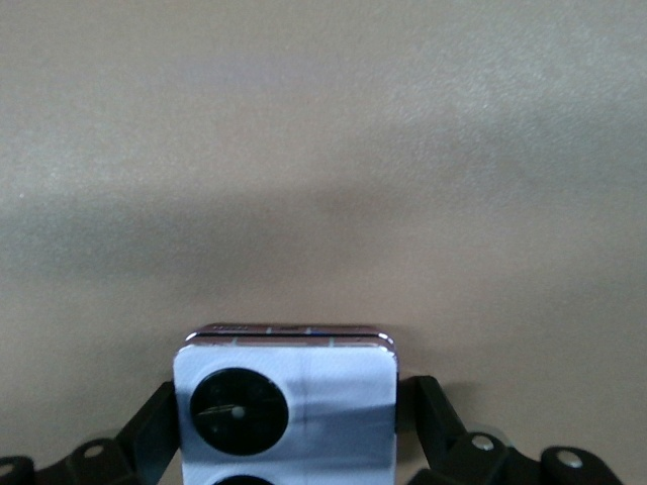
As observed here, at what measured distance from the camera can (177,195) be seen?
13.1 cm

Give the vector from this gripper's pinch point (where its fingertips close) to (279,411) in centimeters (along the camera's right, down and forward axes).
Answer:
(-0.4, -0.5, -3.8)

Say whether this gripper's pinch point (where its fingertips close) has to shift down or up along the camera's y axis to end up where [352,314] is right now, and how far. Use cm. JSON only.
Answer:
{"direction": "up", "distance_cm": 3.5}

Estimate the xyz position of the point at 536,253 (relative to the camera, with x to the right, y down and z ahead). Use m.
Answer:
(0.071, 0.003, 0.131)

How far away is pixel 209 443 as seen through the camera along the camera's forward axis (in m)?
0.13

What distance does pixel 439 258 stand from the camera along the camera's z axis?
0.435ft

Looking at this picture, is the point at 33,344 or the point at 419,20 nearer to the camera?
the point at 419,20

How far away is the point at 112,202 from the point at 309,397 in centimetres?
9.3

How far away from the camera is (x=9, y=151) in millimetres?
130

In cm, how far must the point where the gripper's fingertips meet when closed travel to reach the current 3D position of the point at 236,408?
4.2

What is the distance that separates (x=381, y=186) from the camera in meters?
0.13

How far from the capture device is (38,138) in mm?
129

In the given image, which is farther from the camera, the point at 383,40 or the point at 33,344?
the point at 33,344

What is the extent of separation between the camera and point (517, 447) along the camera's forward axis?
0.475ft

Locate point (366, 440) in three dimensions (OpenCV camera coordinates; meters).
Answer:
(0.013, 0.065, 0.129)

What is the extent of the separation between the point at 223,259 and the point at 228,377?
0.04 meters

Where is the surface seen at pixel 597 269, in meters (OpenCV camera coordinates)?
(0.092, 0.009, 0.132)

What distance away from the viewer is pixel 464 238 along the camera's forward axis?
0.430 feet

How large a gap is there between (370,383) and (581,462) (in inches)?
2.28

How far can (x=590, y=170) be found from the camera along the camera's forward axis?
12.6cm

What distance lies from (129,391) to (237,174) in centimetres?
9.1

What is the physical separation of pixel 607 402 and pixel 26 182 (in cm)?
21.8

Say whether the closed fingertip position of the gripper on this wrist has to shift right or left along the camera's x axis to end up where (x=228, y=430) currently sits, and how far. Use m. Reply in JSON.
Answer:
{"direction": "left", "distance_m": 0.021}
